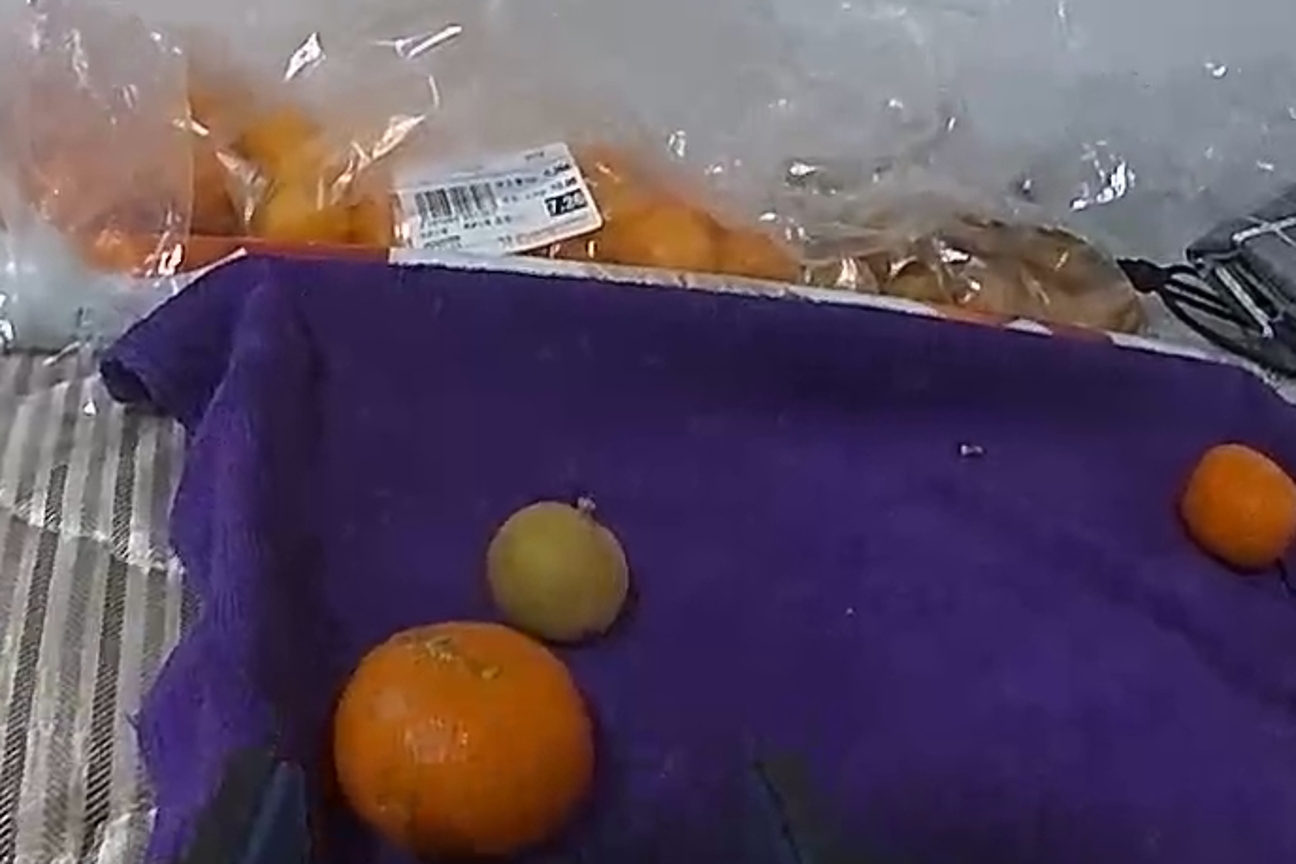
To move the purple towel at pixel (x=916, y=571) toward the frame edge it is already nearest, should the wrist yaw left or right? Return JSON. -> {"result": "left"}
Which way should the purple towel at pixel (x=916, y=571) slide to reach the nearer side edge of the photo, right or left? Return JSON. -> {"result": "right"}
